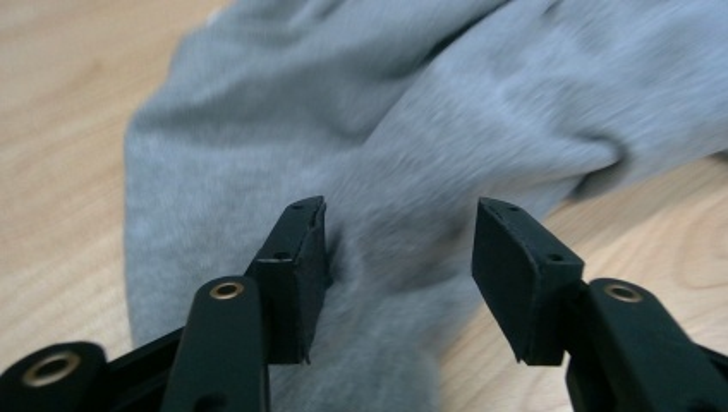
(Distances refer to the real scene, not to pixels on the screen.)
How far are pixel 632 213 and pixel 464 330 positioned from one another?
91 mm

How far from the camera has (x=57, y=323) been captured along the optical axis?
0.127m

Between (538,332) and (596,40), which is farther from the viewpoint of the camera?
(596,40)

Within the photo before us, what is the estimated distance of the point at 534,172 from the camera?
0.367 ft

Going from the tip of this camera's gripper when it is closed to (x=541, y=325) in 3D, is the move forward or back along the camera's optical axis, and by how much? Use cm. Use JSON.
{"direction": "back", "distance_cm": 4.2}

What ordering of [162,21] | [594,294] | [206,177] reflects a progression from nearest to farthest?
[594,294], [206,177], [162,21]

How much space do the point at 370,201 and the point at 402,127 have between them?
29 mm

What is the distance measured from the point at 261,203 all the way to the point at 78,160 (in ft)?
0.308

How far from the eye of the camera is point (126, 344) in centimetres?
11.2

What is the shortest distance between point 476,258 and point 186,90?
0.116 metres

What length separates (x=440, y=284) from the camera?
114 mm

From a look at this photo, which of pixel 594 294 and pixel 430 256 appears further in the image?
pixel 430 256

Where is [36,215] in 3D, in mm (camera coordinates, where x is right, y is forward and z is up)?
(-129, 145, -4)

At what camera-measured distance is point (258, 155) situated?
140 millimetres

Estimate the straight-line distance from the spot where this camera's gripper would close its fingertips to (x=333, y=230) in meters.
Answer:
0.020

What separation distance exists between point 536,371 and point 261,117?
13.2 cm

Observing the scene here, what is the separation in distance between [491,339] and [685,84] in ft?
0.341

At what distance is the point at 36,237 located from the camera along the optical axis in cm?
14.1

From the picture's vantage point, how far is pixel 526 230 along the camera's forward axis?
0.082 meters

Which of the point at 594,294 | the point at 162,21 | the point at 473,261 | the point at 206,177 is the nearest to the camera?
the point at 594,294

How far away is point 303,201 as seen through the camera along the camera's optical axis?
0.329ft

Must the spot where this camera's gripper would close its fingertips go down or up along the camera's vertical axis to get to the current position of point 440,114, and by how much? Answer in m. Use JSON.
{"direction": "up", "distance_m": 0.037}

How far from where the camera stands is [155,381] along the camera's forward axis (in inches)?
2.45

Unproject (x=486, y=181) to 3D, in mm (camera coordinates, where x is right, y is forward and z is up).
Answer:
(36, 110, 7)

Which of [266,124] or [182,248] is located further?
[266,124]

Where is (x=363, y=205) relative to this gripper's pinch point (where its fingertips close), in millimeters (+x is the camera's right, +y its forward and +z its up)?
(-10, 2, 8)

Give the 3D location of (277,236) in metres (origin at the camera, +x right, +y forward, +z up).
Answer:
(-0.019, 0.081, -0.006)
